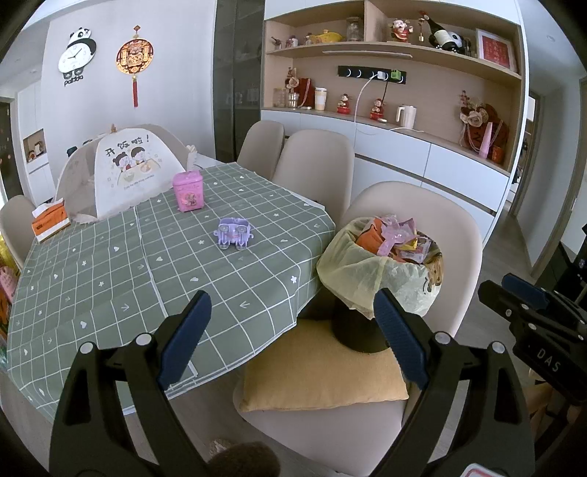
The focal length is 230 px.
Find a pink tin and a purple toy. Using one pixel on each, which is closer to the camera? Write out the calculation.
Pink tin: at (188, 186), depth ≈ 51.4 cm
Purple toy: at (233, 230), depth ≈ 42.7 cm
Depths: 42.7 < 51.4
Closer to the camera: purple toy
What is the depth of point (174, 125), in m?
1.843
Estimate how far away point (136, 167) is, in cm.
59.7
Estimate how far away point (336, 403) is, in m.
0.399
